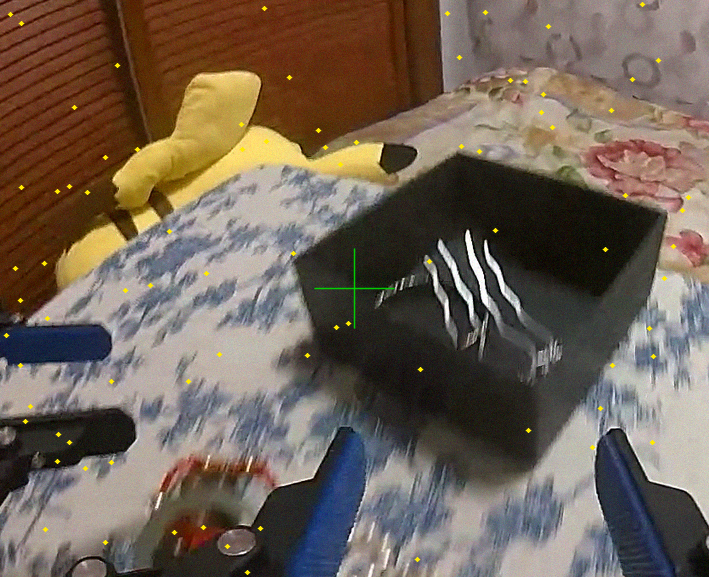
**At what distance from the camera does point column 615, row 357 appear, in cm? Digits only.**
22.4

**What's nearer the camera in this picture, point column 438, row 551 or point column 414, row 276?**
point column 438, row 551

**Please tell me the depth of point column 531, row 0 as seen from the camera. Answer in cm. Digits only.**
182.1

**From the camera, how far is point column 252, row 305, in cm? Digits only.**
31.2

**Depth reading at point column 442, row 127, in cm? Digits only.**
109.0

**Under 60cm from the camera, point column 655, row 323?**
yep

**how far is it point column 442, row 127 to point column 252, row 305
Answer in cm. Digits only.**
89.2

